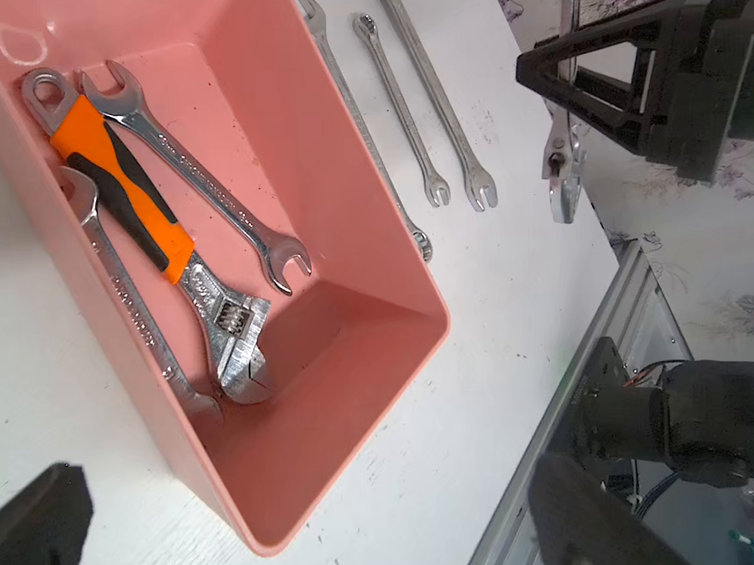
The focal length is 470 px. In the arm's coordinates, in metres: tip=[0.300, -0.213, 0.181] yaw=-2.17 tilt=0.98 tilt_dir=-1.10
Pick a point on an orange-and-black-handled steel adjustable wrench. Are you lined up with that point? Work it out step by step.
Orange-and-black-handled steel adjustable wrench: pixel (86, 141)
Going straight down, the gripper lands at: (106, 434)
Error right in the picture ≈ -0.032 m
Error up in the picture ≈ 0.132 m
Picture right, in the arm's axes = (cos(yaw), sin(yaw)) = (cos(-2.17), sin(-2.17)) = (-0.564, -0.826)
Picture up, in the arm's axes = (-sin(yaw), cos(yaw)) = (0.826, -0.564)
Move = error right * picture right + error up * picture up = -0.032 * (-0.564, -0.826) + 0.132 * (0.826, -0.564) = (0.127, -0.048) m
Target = tip + move = (0.300, -0.213) + (0.127, -0.048) = (0.427, -0.261) m
Length of the move = sqrt(0.127^2 + (-0.048)^2) = 0.136 m
Lined up (within 0.02 m)? 0.136 >= 0.02, so no
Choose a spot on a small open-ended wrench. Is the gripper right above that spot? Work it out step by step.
Small open-ended wrench: pixel (435, 184)
Going straight down, the gripper lands at: (106, 434)
Error right in the picture ≈ 0.257 m
Error up in the picture ≈ 0.186 m
Picture right, in the arm's axes = (cos(yaw), sin(yaw)) = (cos(-2.17), sin(-2.17)) = (-0.564, -0.826)
Picture up, in the arm's axes = (-sin(yaw), cos(yaw)) = (0.826, -0.564)
Move = error right * picture right + error up * picture up = 0.257 * (-0.564, -0.826) + 0.186 * (0.826, -0.564) = (0.009, -0.317) m
Target = tip + move = (0.300, -0.213) + (0.009, -0.317) = (0.309, -0.530) m
Length of the move = sqrt(0.009^2 + (-0.317)^2) = 0.317 m
Lined up (within 0.02 m)? 0.317 >= 0.02, so no
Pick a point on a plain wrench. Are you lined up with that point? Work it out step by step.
Plain wrench: pixel (481, 191)
Going straight down, the gripper lands at: (106, 434)
Error right in the picture ≈ 0.334 m
Error up in the picture ≈ 0.200 m
Picture right, in the arm's axes = (cos(yaw), sin(yaw)) = (cos(-2.17), sin(-2.17)) = (-0.564, -0.826)
Picture up, in the arm's axes = (-sin(yaw), cos(yaw)) = (0.826, -0.564)
Move = error right * picture right + error up * picture up = 0.334 * (-0.564, -0.826) + 0.200 * (0.826, -0.564) = (-0.023, -0.389) m
Target = tip + move = (0.300, -0.213) + (-0.023, -0.389) = (0.277, -0.602) m
Length of the move = sqrt((-0.023)^2 + (-0.389)^2) = 0.390 m
Lined up (within 0.02 m)? 0.390 >= 0.02, so no
